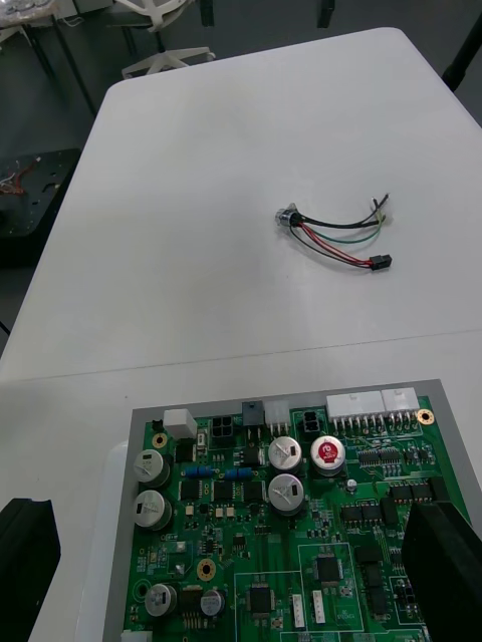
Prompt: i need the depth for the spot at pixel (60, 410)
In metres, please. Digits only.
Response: 0.426

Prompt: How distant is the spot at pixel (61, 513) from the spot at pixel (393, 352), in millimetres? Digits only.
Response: 353

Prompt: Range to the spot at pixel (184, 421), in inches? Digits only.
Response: 8.9

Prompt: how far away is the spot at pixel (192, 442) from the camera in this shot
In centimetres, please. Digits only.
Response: 24.1

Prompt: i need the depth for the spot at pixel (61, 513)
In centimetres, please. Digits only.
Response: 35.7

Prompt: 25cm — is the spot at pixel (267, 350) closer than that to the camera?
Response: No

